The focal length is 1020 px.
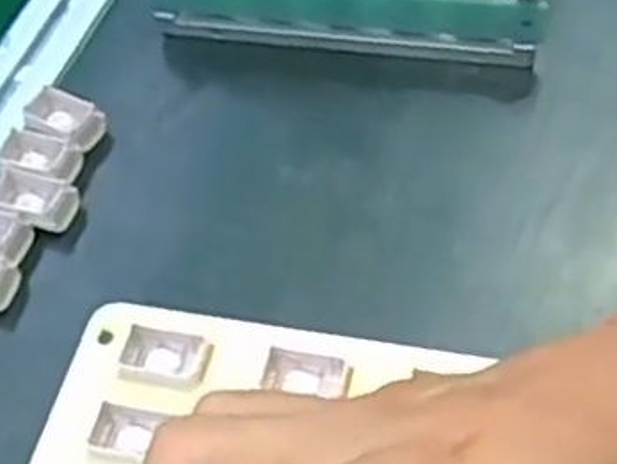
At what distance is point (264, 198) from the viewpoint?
1.524 feet

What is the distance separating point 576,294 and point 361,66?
0.536 ft

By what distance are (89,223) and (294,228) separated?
0.10 metres

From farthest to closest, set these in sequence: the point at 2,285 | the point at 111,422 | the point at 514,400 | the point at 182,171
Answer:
the point at 182,171 → the point at 2,285 → the point at 111,422 → the point at 514,400

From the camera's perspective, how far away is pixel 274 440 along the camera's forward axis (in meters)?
0.23

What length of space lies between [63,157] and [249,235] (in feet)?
0.32

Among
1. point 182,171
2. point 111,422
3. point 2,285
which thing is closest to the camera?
point 111,422

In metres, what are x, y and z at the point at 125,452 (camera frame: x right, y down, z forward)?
(-0.066, 0.080, 0.383)

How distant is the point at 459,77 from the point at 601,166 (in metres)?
0.09

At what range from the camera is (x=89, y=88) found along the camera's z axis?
0.52m

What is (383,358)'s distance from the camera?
38.5cm

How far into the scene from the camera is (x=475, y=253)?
43.8cm

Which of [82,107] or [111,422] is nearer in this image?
[111,422]

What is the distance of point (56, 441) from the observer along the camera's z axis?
38.7 centimetres

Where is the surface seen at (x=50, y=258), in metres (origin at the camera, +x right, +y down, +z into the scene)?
(-0.115, 0.012, 0.475)

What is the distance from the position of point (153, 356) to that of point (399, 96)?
0.17 m

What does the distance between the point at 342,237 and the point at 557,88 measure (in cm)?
13.2

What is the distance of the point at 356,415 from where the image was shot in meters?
0.23

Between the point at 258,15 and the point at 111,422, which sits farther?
the point at 258,15

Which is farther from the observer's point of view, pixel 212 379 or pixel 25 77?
pixel 25 77

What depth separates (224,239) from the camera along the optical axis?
454 millimetres

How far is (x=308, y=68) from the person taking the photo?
1.674 feet

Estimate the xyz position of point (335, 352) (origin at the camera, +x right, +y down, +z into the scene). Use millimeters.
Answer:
(10, 45, 387)
